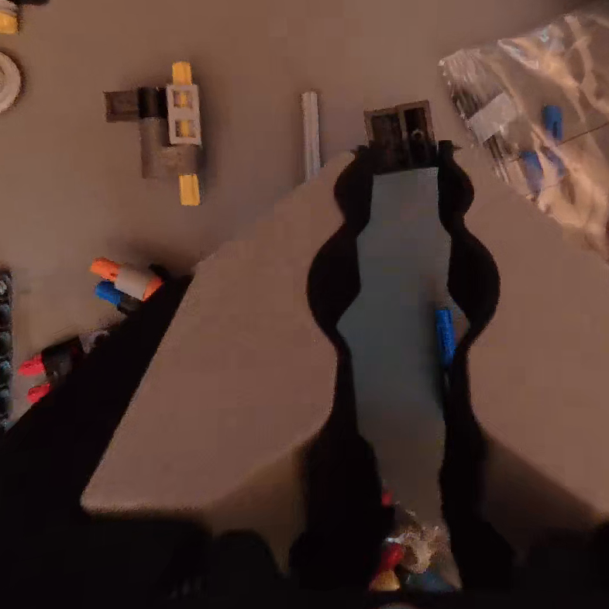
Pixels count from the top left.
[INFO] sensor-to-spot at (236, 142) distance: 7.2 inches
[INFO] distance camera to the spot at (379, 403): 7.3 inches
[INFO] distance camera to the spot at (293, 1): 6.9 inches
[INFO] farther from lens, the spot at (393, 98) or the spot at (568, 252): the spot at (393, 98)
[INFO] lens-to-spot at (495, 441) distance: 2.8 inches
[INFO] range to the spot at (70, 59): 7.4 inches
